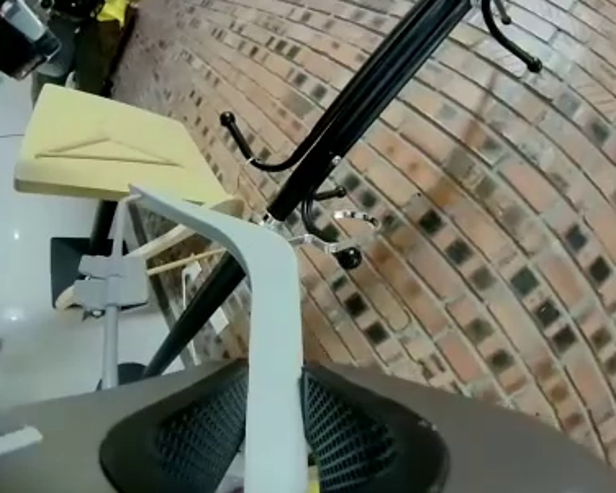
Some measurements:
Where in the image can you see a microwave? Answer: not in view
Who is nearer to the camera, the spot at pixel (x=238, y=46) or the black coat rack at (x=405, y=58)? Answer: black coat rack at (x=405, y=58)
So how far away from us is the spot at pixel (x=438, y=213) in this picture (millimetres)? Leave out the unit. Answer: 467
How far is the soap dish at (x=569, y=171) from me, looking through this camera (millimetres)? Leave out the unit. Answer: not in the image
